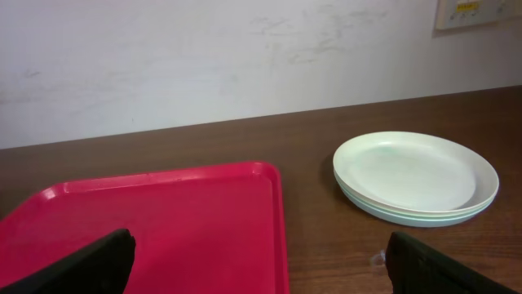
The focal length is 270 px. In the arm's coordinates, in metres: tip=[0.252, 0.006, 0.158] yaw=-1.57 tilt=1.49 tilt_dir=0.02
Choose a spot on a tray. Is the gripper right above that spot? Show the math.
Tray: pixel (200, 215)
Going straight down, the gripper lands: below the picture
Offset right in the picture ≈ -0.106 m
Offset up in the picture ≈ 0.198 m
Picture right, in the arm's axes = (cos(yaw), sin(yaw)) = (cos(-1.57), sin(-1.57)) = (0.001, -1.000)
Picture up, in the arm's axes = (-sin(yaw), cos(yaw)) = (1.000, 0.001)
Move = offset right × picture right + offset up × picture up = -0.106 × (0.001, -1.000) + 0.198 × (1.000, 0.001) = (0.198, 0.106) m
Goal = tip + move = (0.252, 0.006) + (0.198, 0.106) = (0.450, 0.112) m
Length of the move = √(0.198² + 0.106²) = 0.225 m
Lined up (within 0.02 m)? 0.225 ≥ 0.02, so no
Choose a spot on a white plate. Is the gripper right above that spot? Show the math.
White plate: pixel (410, 171)
Going straight down, the gripper lands: below the picture
Offset right in the picture ≈ 0.187 m
Offset up in the picture ≈ 0.239 m
Picture right, in the arm's axes = (cos(yaw), sin(yaw)) = (cos(-1.57), sin(-1.57)) = (0.001, -1.000)
Picture up, in the arm's axes = (-sin(yaw), cos(yaw)) = (1.000, 0.001)
Move = offset right × picture right + offset up × picture up = 0.187 × (0.001, -1.000) + 0.239 × (1.000, 0.001) = (0.239, -0.187) m
Goal = tip + move = (0.252, 0.006) + (0.239, -0.187) = (0.491, -0.181) m
Length of the move = √(0.239² + (-0.187)²) = 0.303 m
Lined up (within 0.02 m)? 0.303 ≥ 0.02, so no
